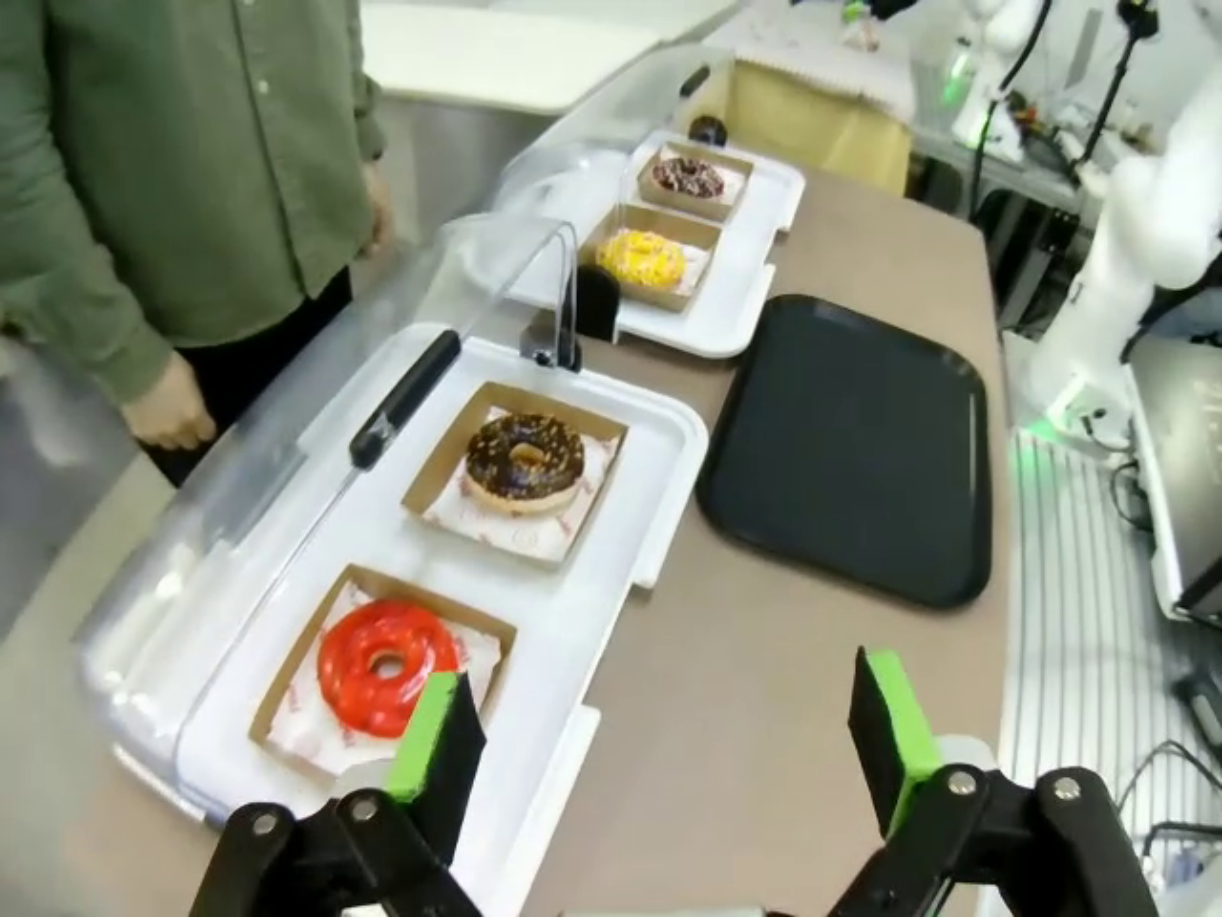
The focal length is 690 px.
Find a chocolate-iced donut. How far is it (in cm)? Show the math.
Location: (524, 457)
Edges: (466, 463), (583, 463)
Apparent size = 583 − 466 = 117 px
True size ≈ 8.9 cm
Distance from the camera = focal length × true size ÷ apparent size = 690 × 8.9 ÷ 117 = 52.5 cm
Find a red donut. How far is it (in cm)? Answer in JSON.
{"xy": [388, 631], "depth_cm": 41.8}
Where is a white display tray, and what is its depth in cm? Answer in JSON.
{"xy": [715, 325], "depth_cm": 69.4}
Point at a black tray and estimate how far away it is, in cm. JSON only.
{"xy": [846, 467], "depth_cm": 59.7}
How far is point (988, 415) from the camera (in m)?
0.655
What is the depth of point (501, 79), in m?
1.109
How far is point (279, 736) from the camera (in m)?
0.390
